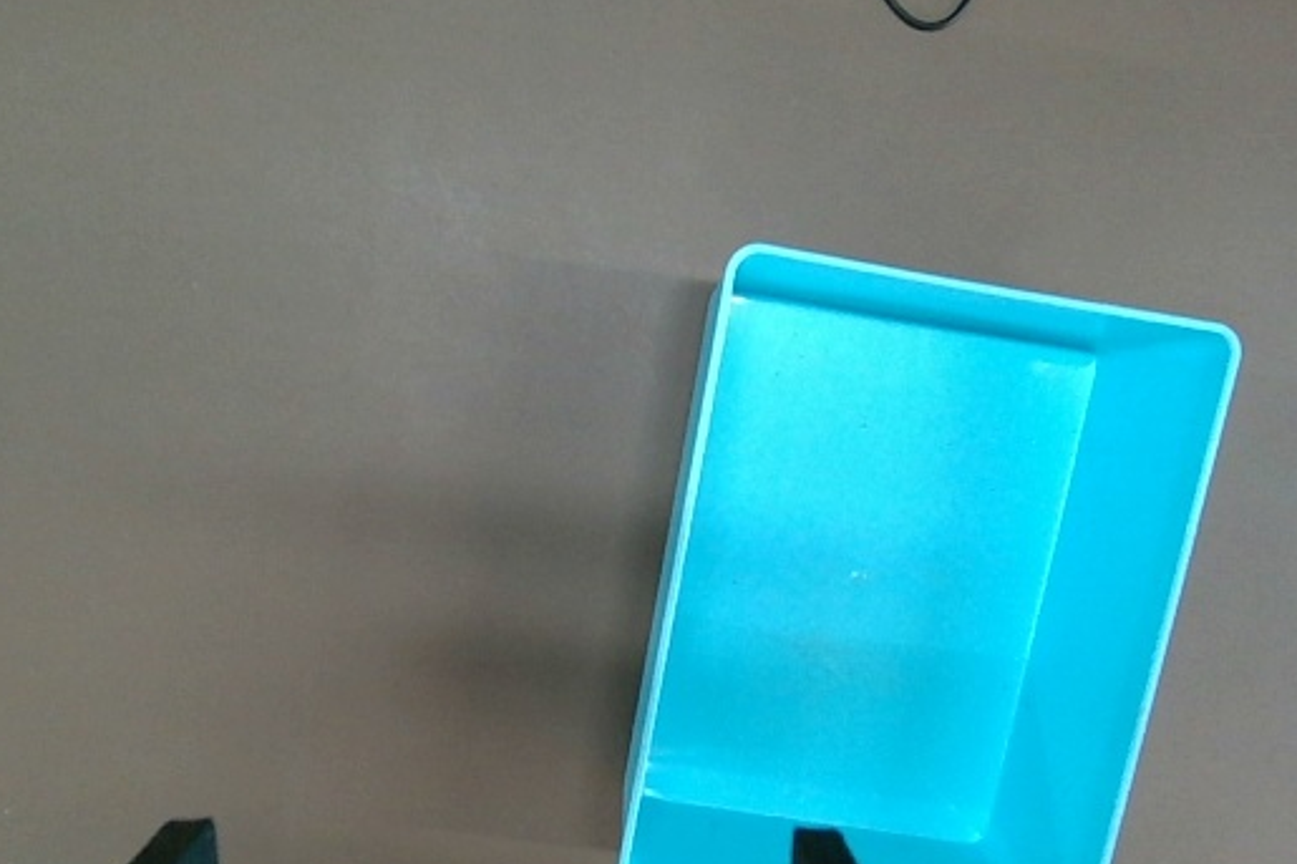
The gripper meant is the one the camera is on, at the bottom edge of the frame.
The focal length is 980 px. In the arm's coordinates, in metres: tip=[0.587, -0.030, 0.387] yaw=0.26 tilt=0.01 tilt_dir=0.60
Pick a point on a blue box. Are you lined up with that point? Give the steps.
Blue box: pixel (943, 482)
Spot straight below the gripper: (545, 527)
Offset right in the picture ≈ 0.223 m
Offset up in the picture ≈ 0.022 m
Picture right, in the arm's axes = (cos(yaw), sin(yaw)) = (cos(0.26), sin(0.26)) = (0.966, 0.257)
Picture up, in the arm's axes = (-sin(yaw), cos(yaw)) = (-0.257, 0.966)
Move = offset right × picture right + offset up × picture up = 0.223 × (0.966, 0.257) + 0.022 × (-0.257, 0.966) = (0.210, 0.079) m
New position = tip + move = (0.587, -0.030) + (0.210, 0.079) = (0.797, 0.049) m
Distance to move = √(0.210² + 0.079²) = 0.224 m
Lined up (within 0.02 m)? 0.224 ≥ 0.02, so no
